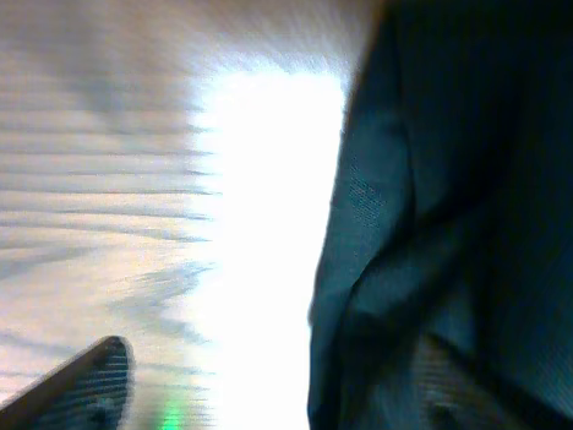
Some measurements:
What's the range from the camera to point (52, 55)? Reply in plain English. Along the camera's viewing axis, point (52, 55) is 0.105m out.
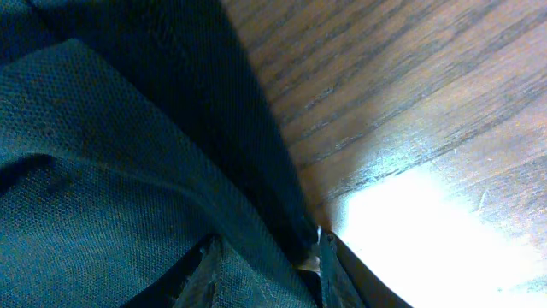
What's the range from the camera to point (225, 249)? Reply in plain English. Along the camera's viewing axis, point (225, 249) is 0.094m out.
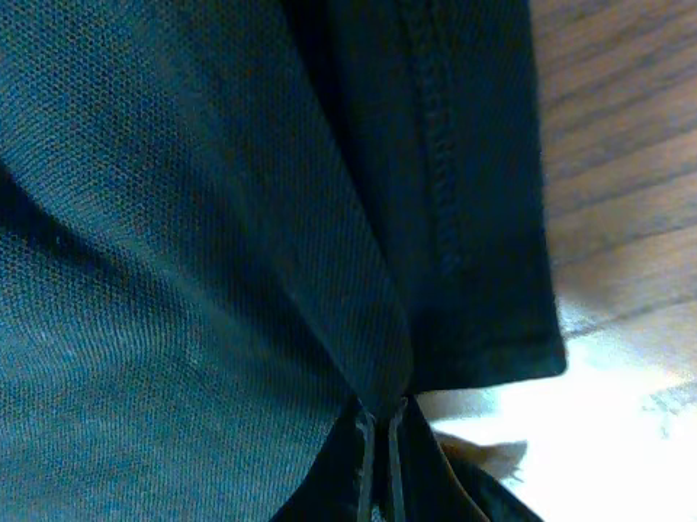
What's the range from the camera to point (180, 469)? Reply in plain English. Along the camera's viewing axis, point (180, 469) is 0.112m out.
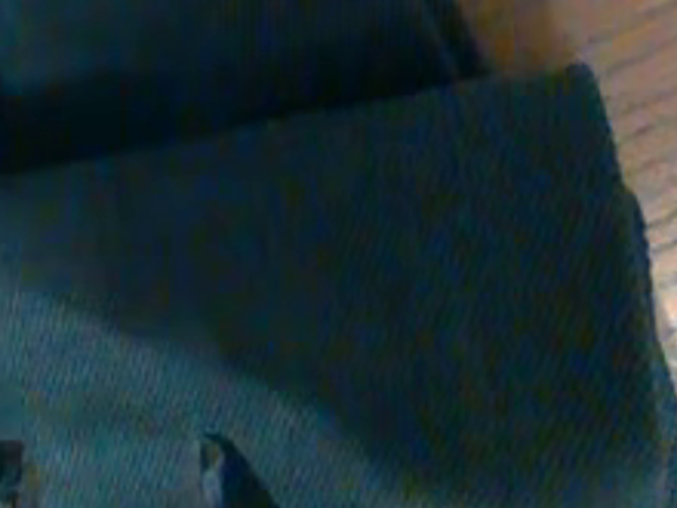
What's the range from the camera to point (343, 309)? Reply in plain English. Along the camera's viewing axis, point (343, 309) is 0.121m out.
